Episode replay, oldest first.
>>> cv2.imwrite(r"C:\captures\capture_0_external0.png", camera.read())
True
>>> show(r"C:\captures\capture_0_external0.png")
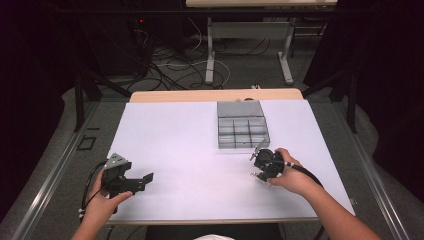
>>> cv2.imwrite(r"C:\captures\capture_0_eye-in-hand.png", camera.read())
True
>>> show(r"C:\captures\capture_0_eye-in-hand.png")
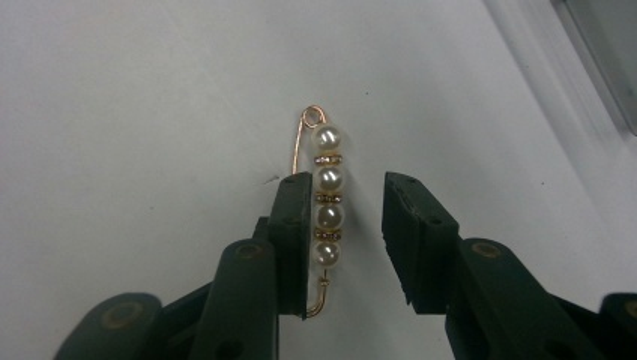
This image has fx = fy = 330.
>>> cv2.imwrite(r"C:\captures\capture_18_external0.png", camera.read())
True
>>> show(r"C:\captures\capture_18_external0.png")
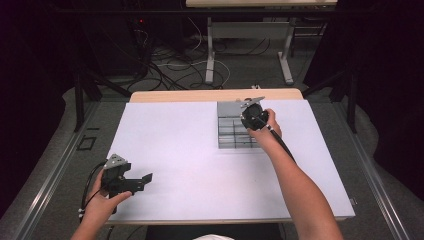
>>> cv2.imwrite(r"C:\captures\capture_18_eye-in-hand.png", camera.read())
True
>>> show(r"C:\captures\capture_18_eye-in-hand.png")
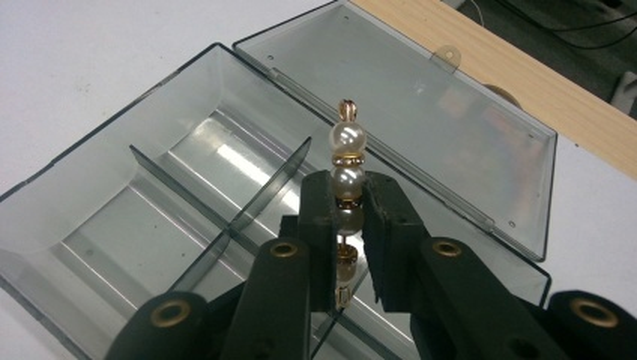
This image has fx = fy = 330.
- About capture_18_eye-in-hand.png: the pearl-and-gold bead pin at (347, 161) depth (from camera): 3.8 inches.
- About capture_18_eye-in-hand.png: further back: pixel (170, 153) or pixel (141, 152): Pixel (170, 153).
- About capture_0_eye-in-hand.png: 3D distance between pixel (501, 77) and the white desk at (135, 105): 5.4 inches.
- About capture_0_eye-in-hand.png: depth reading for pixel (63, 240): 4.5 inches.
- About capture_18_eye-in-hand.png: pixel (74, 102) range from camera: 7.1 inches.
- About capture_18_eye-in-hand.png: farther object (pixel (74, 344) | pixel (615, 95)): Pixel (615, 95).
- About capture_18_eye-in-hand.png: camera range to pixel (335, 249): 3.0 inches.
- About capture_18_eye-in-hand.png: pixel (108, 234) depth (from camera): 6.0 inches.
